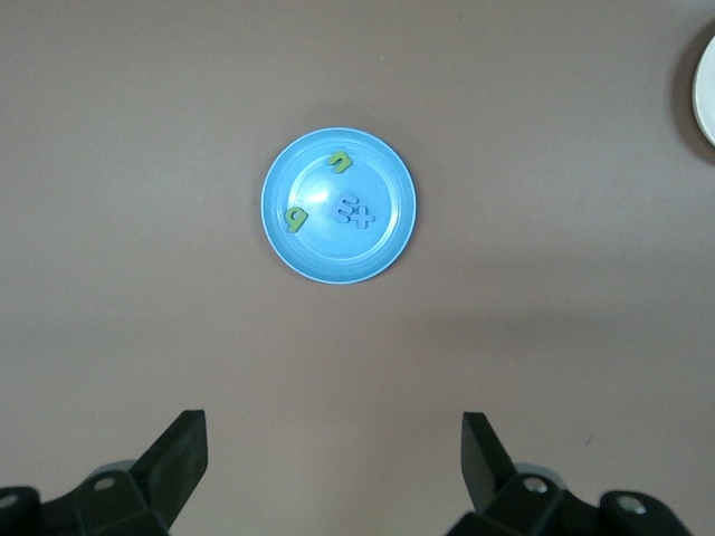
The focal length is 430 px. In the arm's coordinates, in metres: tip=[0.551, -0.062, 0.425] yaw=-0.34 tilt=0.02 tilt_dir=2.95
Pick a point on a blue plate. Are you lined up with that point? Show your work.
Blue plate: at (286, 240)
Spot straight below the gripper: (360, 289)
Offset right in the image ≈ -0.096 m
Offset up in the image ≈ 0.069 m
Image right, in the arm's axes = (cos(yaw), sin(yaw)) = (cos(-0.34), sin(-0.34)) = (0.943, -0.333)
Image up, in the arm's axes = (-sin(yaw), cos(yaw)) = (0.333, 0.943)
Move = offset right × image right + offset up × image up = -0.096 × (0.943, -0.333) + 0.069 × (0.333, 0.943) = (-0.068, 0.097) m
New position = tip + move = (0.551, -0.062) + (-0.068, 0.097) = (0.483, 0.035) m
Distance to move = √((-0.068)² + 0.097²) = 0.118 m
Lined up (within 0.02 m)? 0.118 ≥ 0.02, so no
